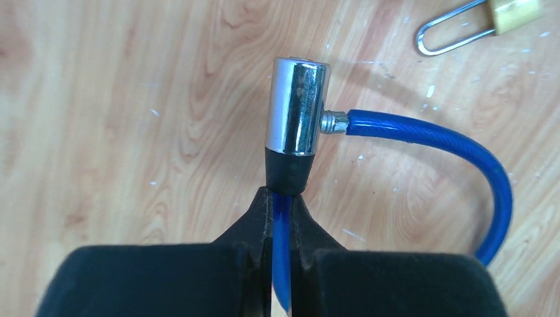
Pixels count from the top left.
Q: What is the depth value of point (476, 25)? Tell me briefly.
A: Point (476, 25) sits about 198 millimetres away.
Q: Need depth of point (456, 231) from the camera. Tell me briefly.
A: About 241 millimetres.
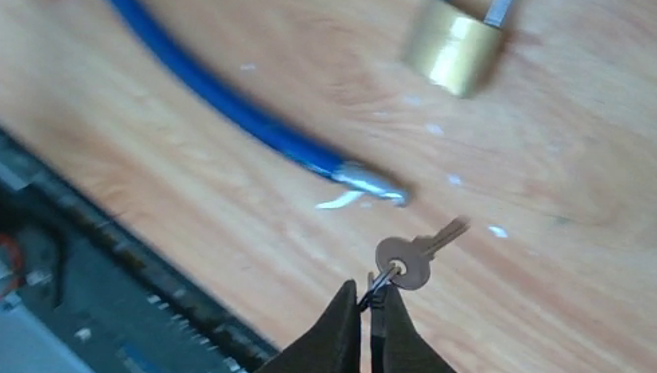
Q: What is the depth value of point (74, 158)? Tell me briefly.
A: Point (74, 158) sits about 380 millimetres away.
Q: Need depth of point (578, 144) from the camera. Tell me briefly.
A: About 191 millimetres.
